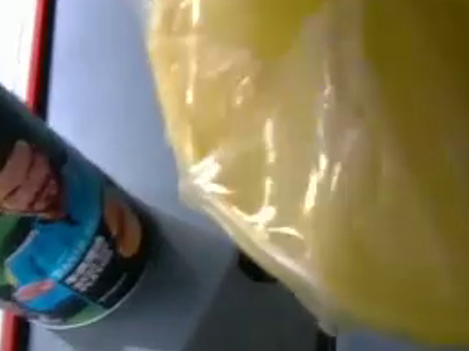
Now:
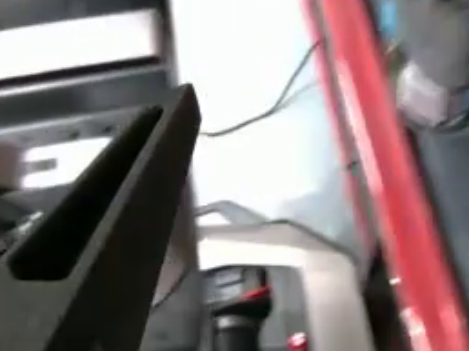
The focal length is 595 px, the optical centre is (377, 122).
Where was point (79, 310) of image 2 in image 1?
on the gripper
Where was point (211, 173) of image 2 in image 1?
hidden
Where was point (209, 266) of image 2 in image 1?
hidden
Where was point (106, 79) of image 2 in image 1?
out of view
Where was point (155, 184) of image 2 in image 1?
on the gripper
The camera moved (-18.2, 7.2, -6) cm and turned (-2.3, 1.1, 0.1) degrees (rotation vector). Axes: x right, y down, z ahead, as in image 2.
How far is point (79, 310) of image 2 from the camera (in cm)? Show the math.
Same point in image 1: it moves with the camera, so can't triangulate
Depth by eye ≈ 7.6 cm
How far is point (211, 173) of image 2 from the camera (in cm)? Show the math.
Same point in image 1: hidden, so can't triangulate
Depth by eye ≈ 134.2 cm
